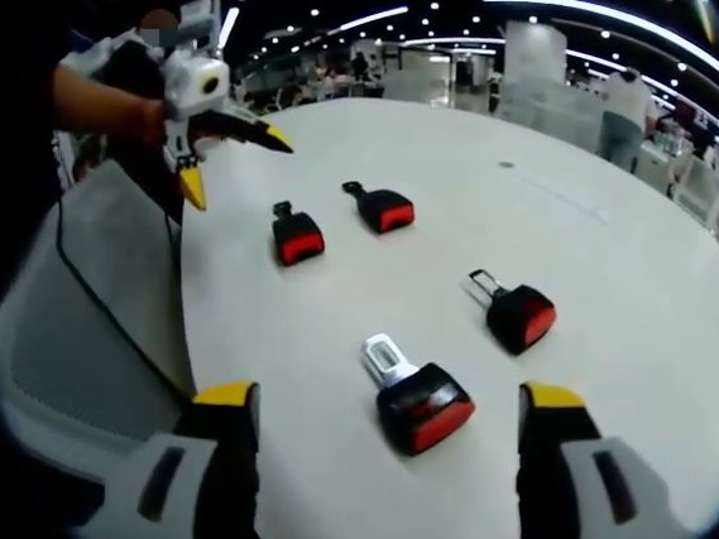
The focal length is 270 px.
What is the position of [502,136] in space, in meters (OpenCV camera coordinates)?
(0.439, -0.418, 0.674)

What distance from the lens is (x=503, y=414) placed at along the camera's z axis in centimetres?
14.4

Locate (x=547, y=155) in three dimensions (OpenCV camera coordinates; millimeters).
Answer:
(520, -322, 561)

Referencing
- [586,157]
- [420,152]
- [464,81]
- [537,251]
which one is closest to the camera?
[537,251]

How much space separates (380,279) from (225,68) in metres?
0.300

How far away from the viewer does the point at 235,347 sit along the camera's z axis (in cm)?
20.7

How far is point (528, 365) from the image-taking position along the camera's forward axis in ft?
0.551

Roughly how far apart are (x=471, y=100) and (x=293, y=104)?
11.632 feet

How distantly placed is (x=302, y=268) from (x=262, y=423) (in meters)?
0.162

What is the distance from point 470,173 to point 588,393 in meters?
0.411

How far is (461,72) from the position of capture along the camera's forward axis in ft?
13.430

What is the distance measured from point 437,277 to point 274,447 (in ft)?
0.669

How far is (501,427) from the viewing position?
0.138 m

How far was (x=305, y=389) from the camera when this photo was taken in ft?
0.581

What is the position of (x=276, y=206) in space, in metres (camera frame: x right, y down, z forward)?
(-0.126, -0.094, 0.380)

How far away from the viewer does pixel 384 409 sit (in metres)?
0.141

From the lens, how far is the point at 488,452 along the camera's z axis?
12.7 cm

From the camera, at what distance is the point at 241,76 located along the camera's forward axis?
165.90 inches

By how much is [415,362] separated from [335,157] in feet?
1.588

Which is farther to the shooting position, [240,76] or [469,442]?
[240,76]

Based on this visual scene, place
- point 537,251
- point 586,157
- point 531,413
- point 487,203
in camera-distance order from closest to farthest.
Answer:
1. point 531,413
2. point 537,251
3. point 487,203
4. point 586,157

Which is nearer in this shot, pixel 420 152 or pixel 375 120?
pixel 420 152

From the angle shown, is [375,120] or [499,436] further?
[375,120]
